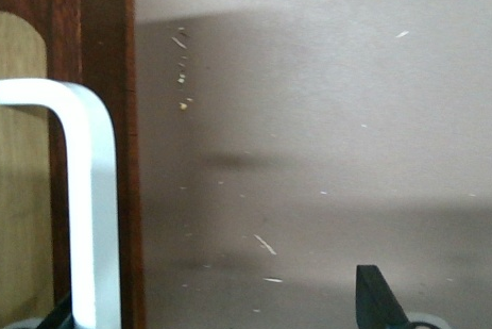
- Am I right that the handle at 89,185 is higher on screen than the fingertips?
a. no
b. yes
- b.
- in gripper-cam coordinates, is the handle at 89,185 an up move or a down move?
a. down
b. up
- b.
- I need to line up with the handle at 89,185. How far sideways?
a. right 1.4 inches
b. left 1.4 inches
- b.
